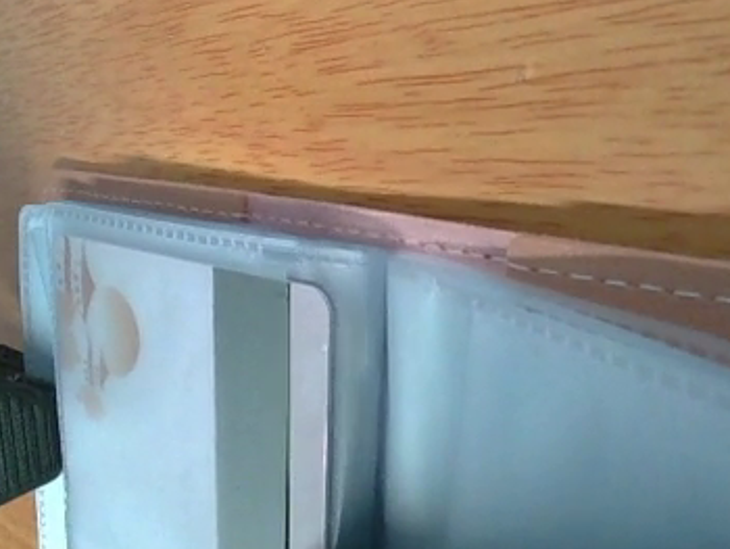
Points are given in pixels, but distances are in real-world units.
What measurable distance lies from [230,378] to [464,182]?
0.123 ft

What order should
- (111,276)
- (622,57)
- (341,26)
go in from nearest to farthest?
1. (622,57)
2. (341,26)
3. (111,276)

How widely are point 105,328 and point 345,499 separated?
0.049 metres

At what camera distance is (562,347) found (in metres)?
0.074

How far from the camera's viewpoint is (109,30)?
12.7 cm

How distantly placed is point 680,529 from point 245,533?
0.178 feet

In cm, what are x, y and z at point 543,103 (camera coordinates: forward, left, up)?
(7.7, -1.6, 1.5)

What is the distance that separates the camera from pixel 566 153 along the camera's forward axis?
0.075 meters

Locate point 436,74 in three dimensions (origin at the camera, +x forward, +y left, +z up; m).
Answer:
(0.085, -0.007, 0.020)

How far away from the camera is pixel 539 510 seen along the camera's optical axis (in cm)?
7.6

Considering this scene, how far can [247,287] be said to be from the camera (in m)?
0.096

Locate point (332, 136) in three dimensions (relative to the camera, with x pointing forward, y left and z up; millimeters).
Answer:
(96, 4, 16)

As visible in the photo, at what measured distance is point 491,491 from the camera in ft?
0.262

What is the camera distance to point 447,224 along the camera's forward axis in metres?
0.085

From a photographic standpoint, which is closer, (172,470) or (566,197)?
(566,197)

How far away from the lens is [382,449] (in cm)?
9.0

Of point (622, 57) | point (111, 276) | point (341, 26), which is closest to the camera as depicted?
point (622, 57)

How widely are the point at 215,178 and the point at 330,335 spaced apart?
0.036 metres

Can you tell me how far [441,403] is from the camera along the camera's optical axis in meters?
0.084

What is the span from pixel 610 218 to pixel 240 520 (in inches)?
2.30

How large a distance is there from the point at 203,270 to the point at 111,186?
41mm

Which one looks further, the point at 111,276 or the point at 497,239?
the point at 111,276

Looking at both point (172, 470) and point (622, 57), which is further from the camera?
point (172, 470)
